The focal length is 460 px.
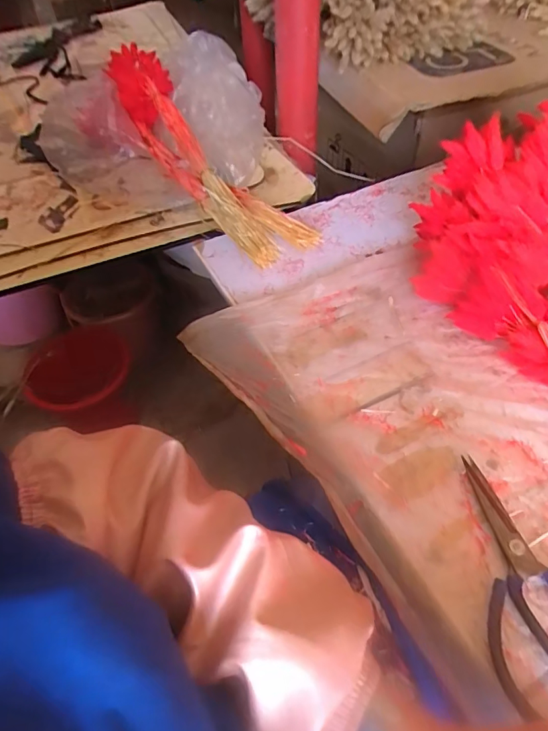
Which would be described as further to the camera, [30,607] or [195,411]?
[195,411]

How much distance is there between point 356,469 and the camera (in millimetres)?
416

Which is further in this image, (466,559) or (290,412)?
(290,412)

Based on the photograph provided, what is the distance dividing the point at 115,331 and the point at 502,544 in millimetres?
803

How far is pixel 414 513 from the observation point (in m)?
0.394

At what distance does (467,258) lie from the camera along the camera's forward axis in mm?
505

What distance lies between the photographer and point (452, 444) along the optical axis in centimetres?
43.4

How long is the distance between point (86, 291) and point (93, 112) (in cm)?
41.4

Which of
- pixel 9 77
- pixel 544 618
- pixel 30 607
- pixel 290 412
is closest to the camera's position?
pixel 30 607

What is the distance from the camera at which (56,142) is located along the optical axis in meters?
0.812

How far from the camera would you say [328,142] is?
1168 millimetres

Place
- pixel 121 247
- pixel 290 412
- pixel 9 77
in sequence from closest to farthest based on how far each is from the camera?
pixel 290 412 < pixel 121 247 < pixel 9 77

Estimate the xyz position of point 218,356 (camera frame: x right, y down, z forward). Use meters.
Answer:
(-0.061, -0.010, 0.508)

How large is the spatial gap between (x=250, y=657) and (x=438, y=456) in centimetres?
25.9

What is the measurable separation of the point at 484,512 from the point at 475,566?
0.047 m

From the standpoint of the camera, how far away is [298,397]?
475 mm

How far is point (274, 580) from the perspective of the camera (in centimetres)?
26.4

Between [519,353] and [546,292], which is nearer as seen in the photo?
[519,353]

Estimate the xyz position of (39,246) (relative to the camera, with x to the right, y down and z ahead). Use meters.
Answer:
(-0.365, -0.185, 0.724)

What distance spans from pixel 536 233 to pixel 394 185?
33.7 cm

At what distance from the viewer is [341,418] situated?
0.455 metres

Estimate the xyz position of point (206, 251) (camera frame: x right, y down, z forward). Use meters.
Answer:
(-0.095, -0.161, 0.654)

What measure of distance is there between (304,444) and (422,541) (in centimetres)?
12.8
